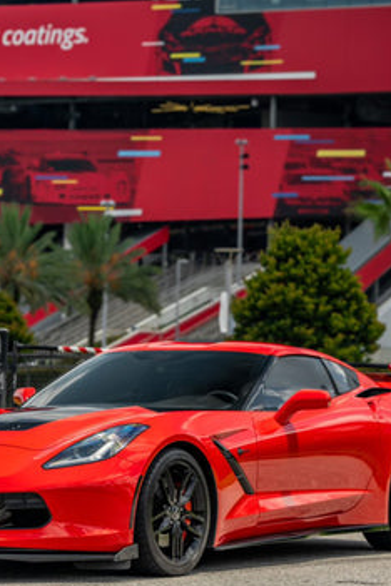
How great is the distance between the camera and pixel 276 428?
9.72 m

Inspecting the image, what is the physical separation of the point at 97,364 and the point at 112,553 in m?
2.12

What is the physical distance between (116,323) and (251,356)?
6859cm

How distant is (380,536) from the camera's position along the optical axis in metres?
10.8

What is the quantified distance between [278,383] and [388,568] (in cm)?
133

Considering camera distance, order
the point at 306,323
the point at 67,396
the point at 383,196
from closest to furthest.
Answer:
the point at 67,396 → the point at 306,323 → the point at 383,196

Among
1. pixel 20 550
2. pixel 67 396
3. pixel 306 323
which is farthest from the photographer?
pixel 306 323

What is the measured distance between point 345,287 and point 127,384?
144 ft

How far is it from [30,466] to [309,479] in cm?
219

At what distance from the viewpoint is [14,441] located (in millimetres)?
8718

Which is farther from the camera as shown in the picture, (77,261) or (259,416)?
(77,261)

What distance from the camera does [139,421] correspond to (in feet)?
29.2

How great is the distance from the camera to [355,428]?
10307mm

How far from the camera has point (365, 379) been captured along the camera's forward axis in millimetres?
11073

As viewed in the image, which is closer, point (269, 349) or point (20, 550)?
point (20, 550)

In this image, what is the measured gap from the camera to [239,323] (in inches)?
2105

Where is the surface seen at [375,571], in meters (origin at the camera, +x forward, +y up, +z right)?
(9.44, -1.63, 1.05)

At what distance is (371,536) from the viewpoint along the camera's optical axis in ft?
35.7

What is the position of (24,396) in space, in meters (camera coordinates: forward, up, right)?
(10.39, -0.67, -1.12)

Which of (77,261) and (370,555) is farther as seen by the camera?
(77,261)

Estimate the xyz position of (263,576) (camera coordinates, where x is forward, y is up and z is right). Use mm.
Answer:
(9001, -1587, 377)

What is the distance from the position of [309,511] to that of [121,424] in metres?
1.67

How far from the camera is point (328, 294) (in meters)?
53.6
